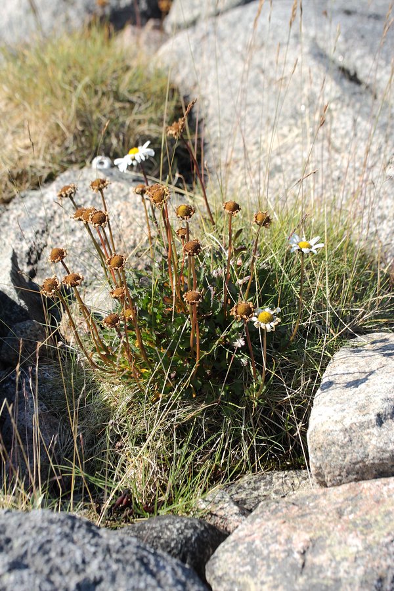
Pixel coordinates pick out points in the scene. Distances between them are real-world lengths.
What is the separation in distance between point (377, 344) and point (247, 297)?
670 mm

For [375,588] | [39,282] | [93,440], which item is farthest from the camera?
[39,282]

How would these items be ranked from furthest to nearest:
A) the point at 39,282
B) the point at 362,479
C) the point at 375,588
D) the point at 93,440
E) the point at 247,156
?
the point at 247,156, the point at 39,282, the point at 93,440, the point at 362,479, the point at 375,588

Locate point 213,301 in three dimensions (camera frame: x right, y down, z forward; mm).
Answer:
(78, 29, 2492)

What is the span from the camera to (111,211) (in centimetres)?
351

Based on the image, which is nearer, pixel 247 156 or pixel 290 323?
pixel 290 323

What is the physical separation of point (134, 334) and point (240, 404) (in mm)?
606

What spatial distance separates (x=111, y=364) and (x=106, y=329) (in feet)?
0.76

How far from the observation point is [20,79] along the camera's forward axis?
181 inches

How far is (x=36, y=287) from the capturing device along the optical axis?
3238mm

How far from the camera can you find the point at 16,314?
2.94 meters

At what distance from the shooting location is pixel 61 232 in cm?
346

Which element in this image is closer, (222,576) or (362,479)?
(222,576)

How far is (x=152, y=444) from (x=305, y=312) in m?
1.01

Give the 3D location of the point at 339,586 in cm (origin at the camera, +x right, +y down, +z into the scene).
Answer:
(42, 85, 157)

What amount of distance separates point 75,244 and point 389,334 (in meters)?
1.95

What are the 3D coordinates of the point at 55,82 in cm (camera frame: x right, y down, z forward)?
(-117, -176, 442)

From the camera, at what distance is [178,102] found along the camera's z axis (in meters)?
4.94

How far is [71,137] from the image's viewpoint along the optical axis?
4.23 metres

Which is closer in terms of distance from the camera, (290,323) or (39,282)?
(290,323)

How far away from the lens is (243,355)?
95.6 inches

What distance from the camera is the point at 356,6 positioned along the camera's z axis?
494 cm

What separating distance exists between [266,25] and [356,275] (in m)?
2.75
